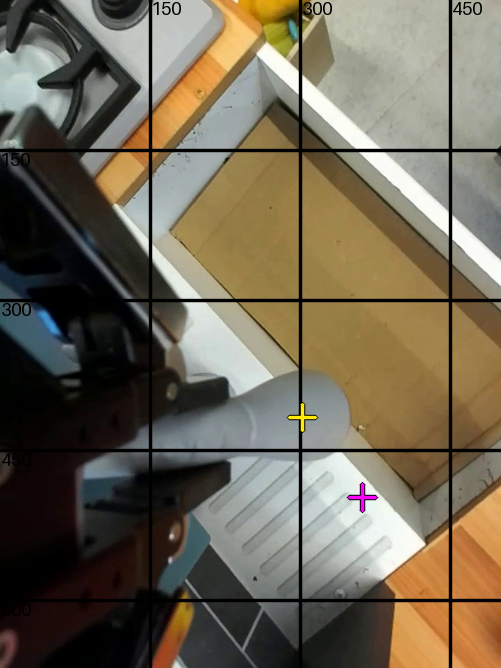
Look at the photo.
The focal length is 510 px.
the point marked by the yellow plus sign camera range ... 7.4 inches.
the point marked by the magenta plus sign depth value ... 13.4 inches.
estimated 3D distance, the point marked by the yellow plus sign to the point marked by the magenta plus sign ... 7.2 inches.
